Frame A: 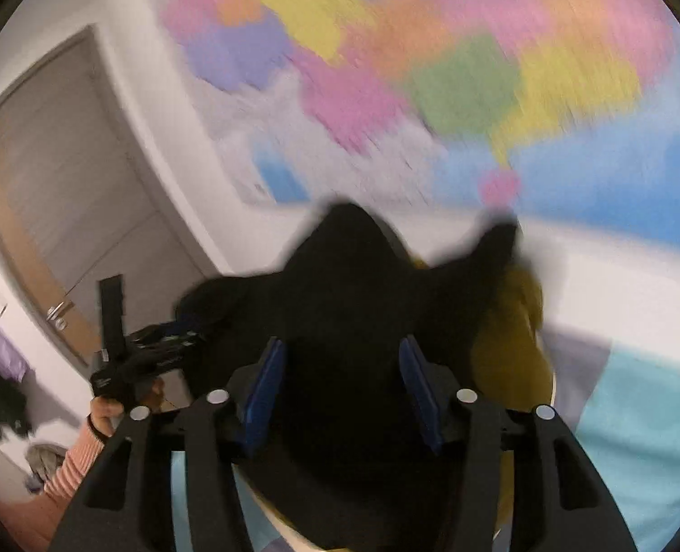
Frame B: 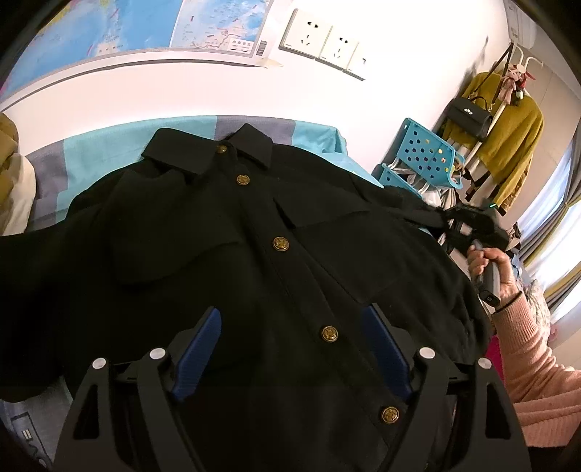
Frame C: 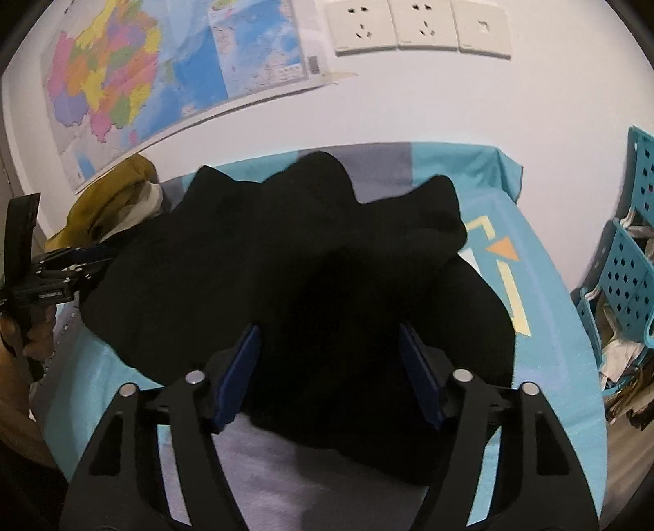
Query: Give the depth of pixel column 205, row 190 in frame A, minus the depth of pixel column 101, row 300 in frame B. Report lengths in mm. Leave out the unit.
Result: 563
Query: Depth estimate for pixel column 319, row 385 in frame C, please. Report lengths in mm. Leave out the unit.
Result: 115
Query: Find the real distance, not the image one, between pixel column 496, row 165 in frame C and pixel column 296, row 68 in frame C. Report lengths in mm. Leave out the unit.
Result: 324
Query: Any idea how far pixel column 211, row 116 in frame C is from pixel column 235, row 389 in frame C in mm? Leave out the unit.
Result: 426
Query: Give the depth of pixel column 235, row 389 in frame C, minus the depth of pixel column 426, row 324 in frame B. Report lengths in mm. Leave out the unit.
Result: -120
